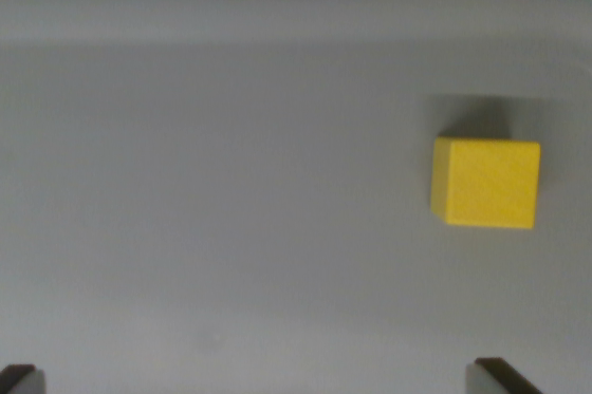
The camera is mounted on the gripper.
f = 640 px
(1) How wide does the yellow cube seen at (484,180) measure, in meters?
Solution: About 0.055 m.
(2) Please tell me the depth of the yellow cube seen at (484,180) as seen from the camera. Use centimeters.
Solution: 32.9 cm, roughly.
